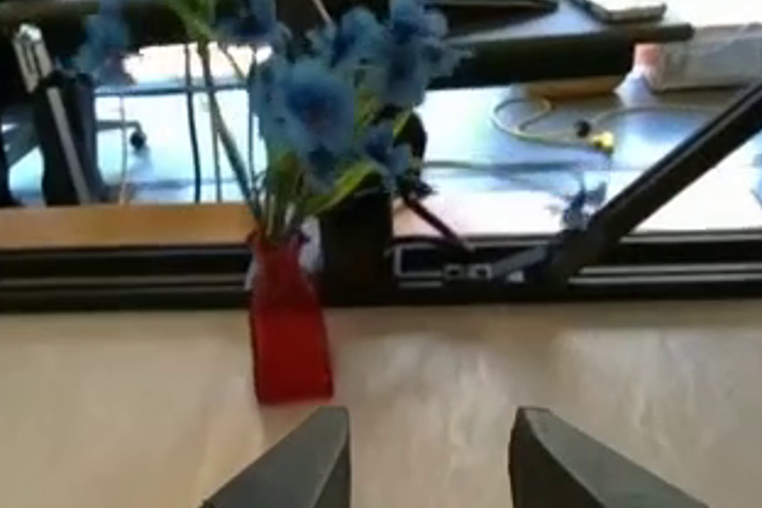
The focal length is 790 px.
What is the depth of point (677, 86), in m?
3.048
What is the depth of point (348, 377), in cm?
53.4
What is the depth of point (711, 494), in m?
0.435
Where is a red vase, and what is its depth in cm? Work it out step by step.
Location: (291, 357)
Opposite edges: (249, 321), (322, 315)
Apparent size = sqrt((322 - 249)**2 + (321 - 315)**2) = 73 px
True size ~ 4.8 cm
Distance = focal length * true size / apparent size = 790 * 4.8 / 73 = 51.9 cm
